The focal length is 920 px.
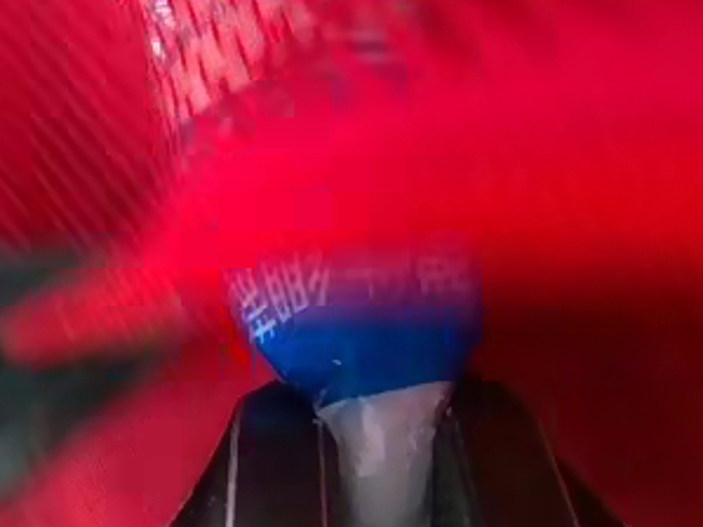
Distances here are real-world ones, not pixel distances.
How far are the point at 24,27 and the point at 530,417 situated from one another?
0.088m

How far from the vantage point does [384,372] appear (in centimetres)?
7.5

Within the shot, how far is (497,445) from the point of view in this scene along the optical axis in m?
0.073

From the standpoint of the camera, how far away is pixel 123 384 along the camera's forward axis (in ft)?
0.297

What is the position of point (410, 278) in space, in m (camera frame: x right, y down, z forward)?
(0.005, 0.001, 0.077)

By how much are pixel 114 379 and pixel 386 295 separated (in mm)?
31

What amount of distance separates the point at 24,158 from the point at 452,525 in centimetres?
8.5

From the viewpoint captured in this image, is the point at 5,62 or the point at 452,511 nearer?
the point at 452,511

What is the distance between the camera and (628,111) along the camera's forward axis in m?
0.074

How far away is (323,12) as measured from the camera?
8.3 cm

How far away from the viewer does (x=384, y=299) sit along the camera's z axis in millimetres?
77

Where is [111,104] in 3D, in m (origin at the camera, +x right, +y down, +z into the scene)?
(-0.031, -0.020, 0.118)

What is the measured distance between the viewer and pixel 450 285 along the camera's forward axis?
0.077 meters

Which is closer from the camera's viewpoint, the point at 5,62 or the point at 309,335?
the point at 309,335

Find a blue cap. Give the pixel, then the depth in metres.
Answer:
(356, 316), 0.077 metres

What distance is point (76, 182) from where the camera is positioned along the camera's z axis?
0.122 meters

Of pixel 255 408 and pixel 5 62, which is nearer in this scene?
pixel 255 408

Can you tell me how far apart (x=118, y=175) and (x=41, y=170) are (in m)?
0.014
